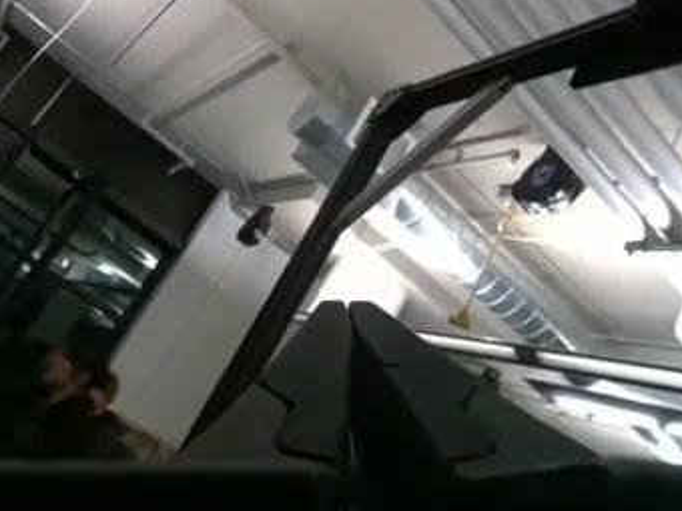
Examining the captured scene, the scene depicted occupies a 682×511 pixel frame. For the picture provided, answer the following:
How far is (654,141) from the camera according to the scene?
1.922 metres

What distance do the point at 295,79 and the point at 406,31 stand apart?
86.7cm

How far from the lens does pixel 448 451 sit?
62mm

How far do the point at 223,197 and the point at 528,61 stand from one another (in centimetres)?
430.2

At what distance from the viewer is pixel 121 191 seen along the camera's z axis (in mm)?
4542

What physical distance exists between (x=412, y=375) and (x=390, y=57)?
2.925 meters

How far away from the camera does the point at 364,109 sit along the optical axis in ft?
10.604

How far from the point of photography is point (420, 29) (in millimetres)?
2597

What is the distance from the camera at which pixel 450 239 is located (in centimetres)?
341.1

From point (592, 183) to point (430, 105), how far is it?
1.412 meters

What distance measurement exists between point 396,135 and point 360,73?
7.420 ft

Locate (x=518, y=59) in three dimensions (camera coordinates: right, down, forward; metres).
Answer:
(0.200, -0.224, 0.743)

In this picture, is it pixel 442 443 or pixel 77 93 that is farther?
pixel 77 93

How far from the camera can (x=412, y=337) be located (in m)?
0.091

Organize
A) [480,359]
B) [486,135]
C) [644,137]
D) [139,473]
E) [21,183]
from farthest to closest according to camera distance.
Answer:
[21,183], [480,359], [486,135], [644,137], [139,473]

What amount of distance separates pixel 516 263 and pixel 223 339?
2191mm

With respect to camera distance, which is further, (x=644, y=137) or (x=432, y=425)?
(x=644, y=137)

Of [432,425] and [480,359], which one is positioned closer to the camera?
[432,425]

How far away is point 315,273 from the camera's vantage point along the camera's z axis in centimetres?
88.1

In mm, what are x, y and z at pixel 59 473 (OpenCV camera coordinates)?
(-15, 12, 34)

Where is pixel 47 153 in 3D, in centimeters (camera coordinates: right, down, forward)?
(-206.2, -71.6, 436.7)

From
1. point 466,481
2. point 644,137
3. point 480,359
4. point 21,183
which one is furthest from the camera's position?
point 21,183

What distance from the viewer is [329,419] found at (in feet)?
0.220
